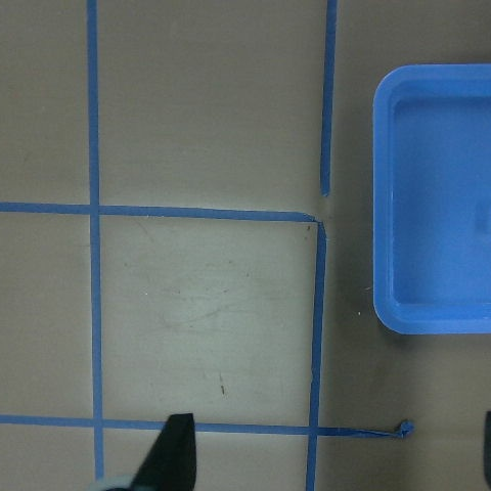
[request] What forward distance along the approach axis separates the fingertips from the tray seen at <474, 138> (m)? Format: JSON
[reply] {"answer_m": 0.350}
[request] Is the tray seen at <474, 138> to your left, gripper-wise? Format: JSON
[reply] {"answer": false}
